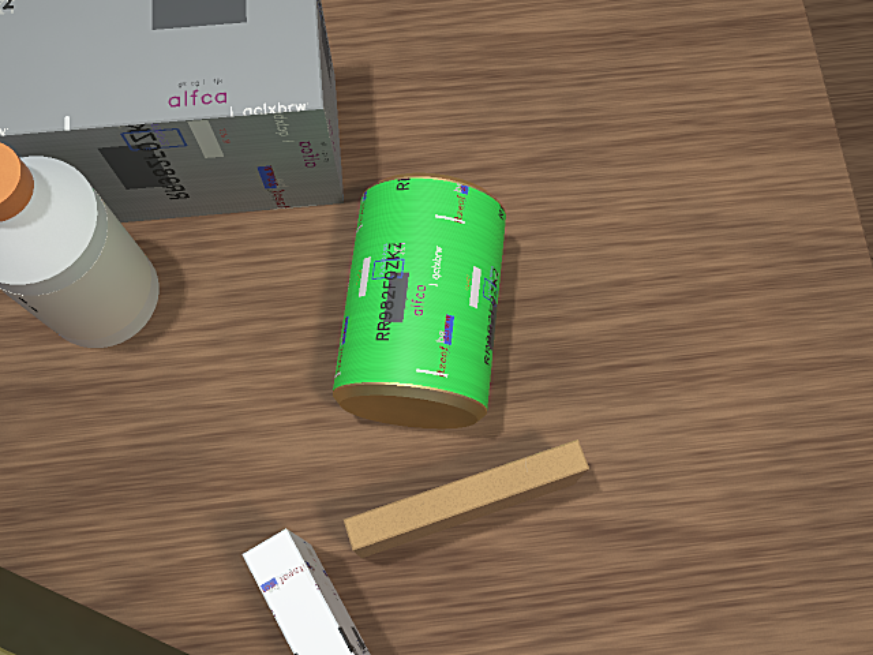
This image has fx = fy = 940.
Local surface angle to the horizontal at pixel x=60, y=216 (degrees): 58°
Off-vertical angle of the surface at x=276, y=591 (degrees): 90°
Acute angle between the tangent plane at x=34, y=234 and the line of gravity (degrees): 32°
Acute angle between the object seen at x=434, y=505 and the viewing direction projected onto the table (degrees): 71°
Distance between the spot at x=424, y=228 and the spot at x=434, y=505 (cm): 12.6 centimeters
